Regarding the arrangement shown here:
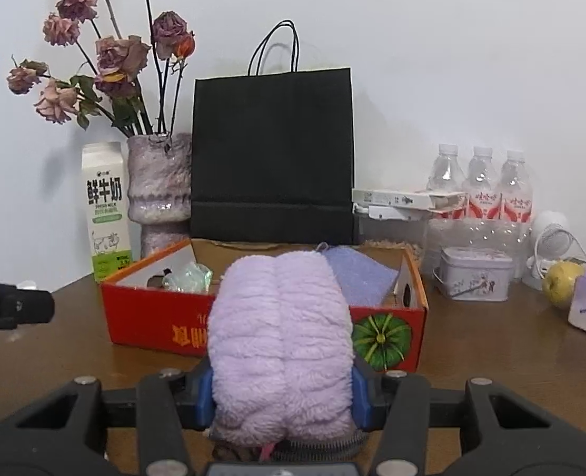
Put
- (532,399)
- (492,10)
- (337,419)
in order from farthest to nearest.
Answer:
(492,10), (532,399), (337,419)

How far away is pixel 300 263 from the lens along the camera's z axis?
138 millimetres

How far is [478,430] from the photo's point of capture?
2.57 inches

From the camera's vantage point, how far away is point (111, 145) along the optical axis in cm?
60.8

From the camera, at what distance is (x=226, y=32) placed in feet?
2.136

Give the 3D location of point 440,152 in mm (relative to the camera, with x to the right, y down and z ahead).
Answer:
(241, -142, 601)

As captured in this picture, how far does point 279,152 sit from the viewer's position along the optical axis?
566mm

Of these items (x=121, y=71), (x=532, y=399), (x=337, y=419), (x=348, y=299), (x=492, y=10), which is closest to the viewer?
(x=337, y=419)

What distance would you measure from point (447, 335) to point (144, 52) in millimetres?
563

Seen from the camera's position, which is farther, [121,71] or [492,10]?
[492,10]

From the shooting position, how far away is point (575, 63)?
53.2 centimetres

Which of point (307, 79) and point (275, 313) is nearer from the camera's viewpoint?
point (275, 313)

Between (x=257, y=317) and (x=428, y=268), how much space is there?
550 millimetres

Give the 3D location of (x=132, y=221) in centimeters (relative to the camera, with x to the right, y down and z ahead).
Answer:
(-27.0, -3.0, 62.3)

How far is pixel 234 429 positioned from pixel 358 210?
1.578 feet

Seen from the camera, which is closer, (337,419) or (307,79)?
(337,419)

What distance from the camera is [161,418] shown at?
0.070 meters

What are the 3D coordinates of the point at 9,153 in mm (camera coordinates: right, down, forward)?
(-722, -231, 796)

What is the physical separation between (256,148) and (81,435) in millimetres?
541

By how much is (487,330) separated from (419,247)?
175 millimetres

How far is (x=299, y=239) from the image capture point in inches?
22.81

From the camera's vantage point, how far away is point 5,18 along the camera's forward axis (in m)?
0.729

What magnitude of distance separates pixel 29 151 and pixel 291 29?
2.208 ft
